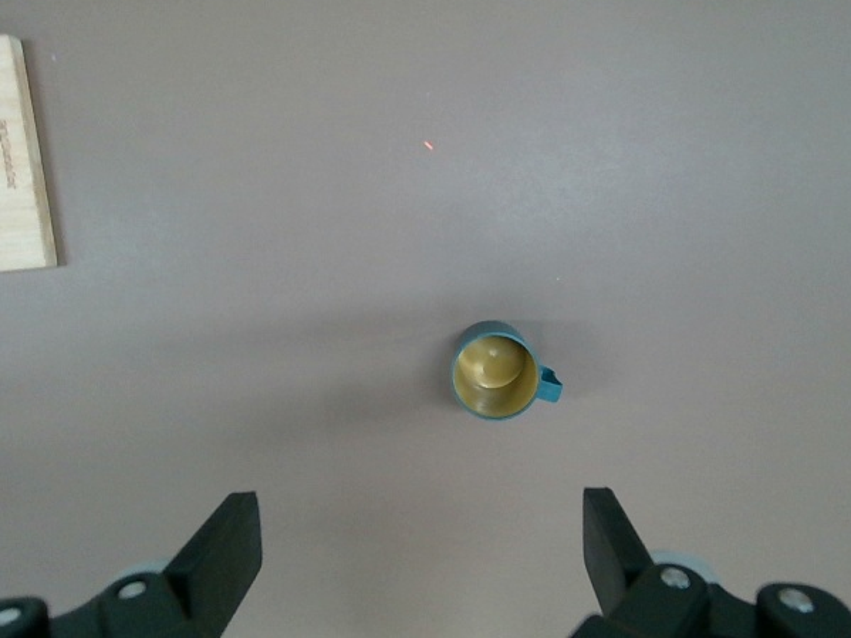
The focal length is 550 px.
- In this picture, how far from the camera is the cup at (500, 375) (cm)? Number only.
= 58.2
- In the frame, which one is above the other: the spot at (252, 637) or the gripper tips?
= The gripper tips
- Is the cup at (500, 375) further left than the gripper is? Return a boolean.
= False
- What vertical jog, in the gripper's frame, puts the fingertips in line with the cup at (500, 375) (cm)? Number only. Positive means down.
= 6.9
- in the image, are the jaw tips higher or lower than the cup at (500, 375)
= Lower
